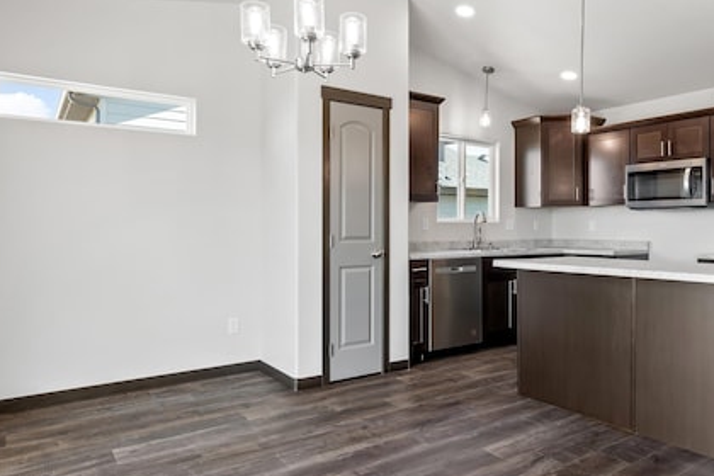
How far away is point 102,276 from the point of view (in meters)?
4.03

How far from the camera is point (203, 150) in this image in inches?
172

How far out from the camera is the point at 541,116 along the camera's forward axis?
227 inches

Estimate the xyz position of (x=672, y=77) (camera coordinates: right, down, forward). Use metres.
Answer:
(2.97, -1.52, 4.79)

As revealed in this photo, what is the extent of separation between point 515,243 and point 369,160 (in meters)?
2.62

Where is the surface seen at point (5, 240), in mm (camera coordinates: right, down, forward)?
(-2195, 16, 3734)

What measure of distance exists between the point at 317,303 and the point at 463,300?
60.5 inches

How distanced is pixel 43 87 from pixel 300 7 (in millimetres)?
2400

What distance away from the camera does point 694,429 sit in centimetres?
261

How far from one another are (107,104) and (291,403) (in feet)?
8.07

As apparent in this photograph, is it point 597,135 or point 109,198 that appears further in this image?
point 597,135

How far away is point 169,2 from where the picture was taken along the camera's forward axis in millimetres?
4225

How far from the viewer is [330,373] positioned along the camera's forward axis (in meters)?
4.15

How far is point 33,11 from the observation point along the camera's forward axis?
3793 mm

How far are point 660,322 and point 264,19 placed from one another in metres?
2.50

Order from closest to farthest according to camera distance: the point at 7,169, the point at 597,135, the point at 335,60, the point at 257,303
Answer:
1. the point at 335,60
2. the point at 7,169
3. the point at 257,303
4. the point at 597,135

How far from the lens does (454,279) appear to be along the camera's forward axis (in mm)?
4905

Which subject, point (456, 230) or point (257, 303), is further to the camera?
point (456, 230)

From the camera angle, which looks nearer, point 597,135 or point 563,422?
point 563,422

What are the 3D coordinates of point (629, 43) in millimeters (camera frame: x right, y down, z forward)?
(2322, -1656, 4360)

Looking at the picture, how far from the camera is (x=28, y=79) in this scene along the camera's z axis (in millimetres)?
3795

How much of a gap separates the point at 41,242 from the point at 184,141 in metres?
1.17

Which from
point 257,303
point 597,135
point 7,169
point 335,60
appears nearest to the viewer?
point 335,60
